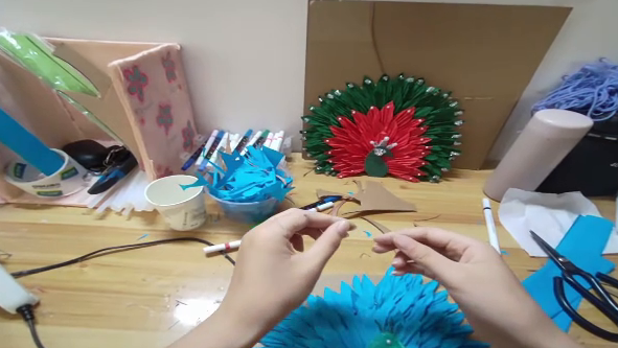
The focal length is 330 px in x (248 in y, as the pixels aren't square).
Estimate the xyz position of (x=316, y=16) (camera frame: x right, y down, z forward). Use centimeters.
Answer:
(0.9, -26.1, 42.7)

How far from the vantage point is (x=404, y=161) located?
0.521 metres

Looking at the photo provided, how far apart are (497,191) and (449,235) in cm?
29.8

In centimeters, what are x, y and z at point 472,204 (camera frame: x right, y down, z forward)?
(23.9, 6.2, 48.4)

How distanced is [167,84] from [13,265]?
34.4 cm

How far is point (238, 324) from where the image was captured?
19.3cm

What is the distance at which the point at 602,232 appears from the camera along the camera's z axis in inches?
17.17

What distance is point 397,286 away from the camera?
34.8cm

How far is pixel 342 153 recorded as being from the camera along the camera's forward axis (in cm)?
51.8

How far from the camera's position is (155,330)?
308 mm

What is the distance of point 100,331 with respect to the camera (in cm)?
30.8

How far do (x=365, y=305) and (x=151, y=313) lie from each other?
218 millimetres

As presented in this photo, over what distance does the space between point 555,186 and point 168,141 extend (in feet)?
1.840

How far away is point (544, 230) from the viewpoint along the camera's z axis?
0.438 m

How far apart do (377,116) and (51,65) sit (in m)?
0.437

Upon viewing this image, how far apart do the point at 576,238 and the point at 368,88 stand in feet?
1.249

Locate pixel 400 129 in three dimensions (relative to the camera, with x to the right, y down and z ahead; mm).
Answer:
(138, -88, 502)

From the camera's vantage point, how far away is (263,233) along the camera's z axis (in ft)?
0.725
